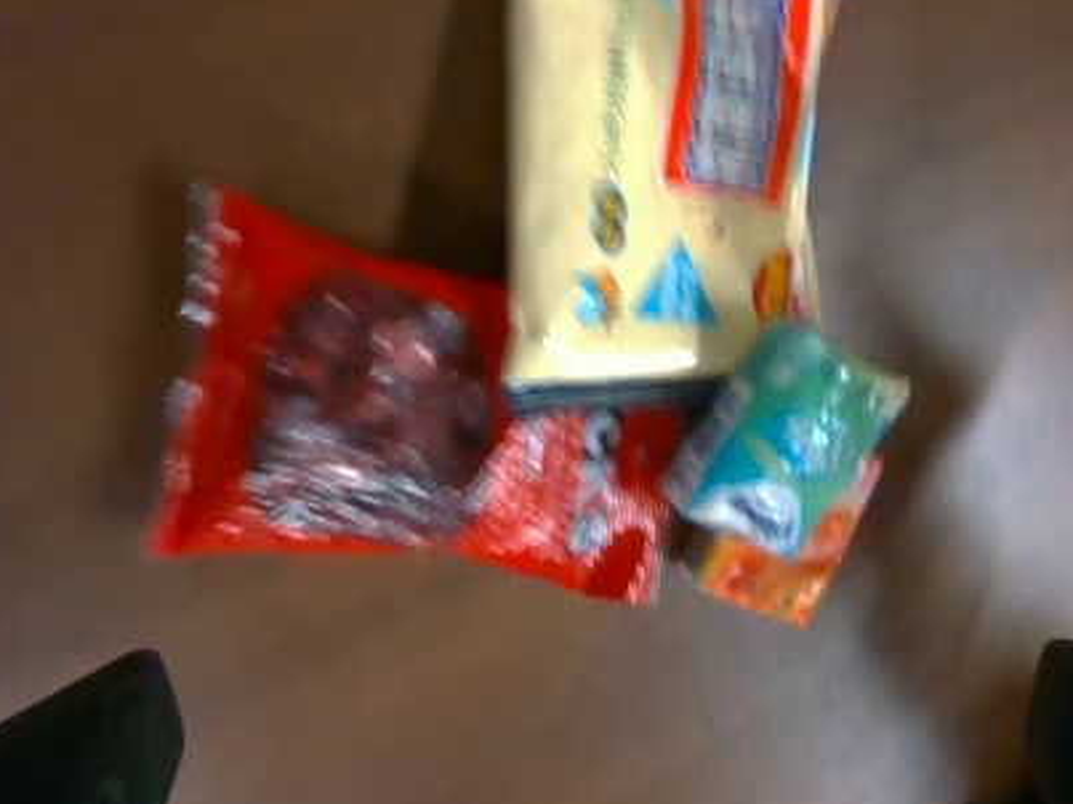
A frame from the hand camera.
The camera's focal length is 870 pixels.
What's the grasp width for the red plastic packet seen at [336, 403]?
To grasp the red plastic packet seen at [336, 403], the gripper must open about 0.094 meters.
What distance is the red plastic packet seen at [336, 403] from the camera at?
Judging by eye, the red plastic packet seen at [336, 403] is 0.259 meters from the camera.
